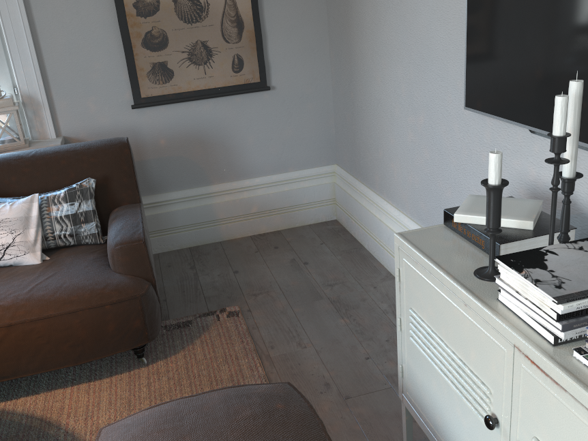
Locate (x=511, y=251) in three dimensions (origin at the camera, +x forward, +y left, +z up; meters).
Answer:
(1.49, -0.53, -0.08)

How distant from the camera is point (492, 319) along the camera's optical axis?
4.15 ft

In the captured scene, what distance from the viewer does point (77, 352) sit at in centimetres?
232

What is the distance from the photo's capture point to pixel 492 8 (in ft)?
6.18

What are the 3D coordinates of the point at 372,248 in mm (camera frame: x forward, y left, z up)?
(3344, -431, -155)

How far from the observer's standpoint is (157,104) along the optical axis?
3.36m

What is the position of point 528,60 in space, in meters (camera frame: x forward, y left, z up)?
(1.76, -0.68, 0.46)

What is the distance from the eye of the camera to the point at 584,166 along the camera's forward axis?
1.67 m

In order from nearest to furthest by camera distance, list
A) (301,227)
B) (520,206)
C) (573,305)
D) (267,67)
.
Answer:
(573,305) < (520,206) < (267,67) < (301,227)

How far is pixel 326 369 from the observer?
240cm

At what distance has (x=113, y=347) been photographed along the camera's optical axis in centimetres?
237

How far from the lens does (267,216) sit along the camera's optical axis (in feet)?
12.4

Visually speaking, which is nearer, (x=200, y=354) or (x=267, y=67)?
(x=200, y=354)

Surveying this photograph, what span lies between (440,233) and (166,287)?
189cm

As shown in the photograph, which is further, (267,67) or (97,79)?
(267,67)

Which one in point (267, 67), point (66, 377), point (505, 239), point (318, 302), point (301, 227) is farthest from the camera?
point (301, 227)

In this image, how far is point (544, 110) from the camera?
5.68ft

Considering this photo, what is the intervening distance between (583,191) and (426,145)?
3.09 feet

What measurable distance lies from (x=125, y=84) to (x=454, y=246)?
7.67ft

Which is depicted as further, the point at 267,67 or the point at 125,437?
the point at 267,67

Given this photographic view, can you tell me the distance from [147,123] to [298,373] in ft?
5.78

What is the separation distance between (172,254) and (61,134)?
0.92 m

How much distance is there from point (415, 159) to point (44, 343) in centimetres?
171
